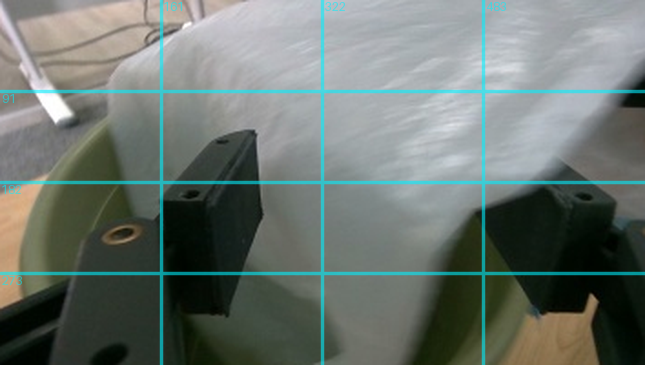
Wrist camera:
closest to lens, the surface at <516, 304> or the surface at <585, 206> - the surface at <585, 206>
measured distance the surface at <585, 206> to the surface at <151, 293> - 3 inches
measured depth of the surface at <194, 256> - 3 inches
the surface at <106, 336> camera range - 2 inches
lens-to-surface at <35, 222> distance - 6 inches
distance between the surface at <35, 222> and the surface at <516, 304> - 7 inches
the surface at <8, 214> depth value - 16 inches
